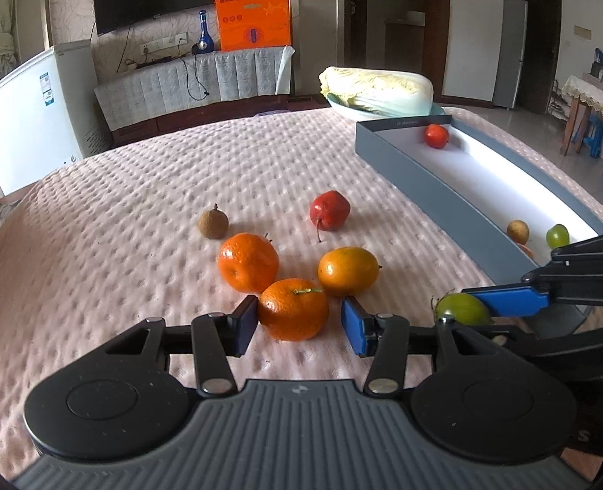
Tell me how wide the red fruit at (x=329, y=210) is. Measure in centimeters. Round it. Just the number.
3

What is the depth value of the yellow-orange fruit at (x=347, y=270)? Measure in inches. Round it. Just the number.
7

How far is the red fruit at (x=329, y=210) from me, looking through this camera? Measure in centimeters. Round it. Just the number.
22

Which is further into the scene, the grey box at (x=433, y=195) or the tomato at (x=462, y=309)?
grey box

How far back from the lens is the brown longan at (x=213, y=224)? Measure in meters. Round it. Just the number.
0.22

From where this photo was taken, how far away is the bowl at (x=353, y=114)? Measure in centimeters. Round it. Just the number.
38

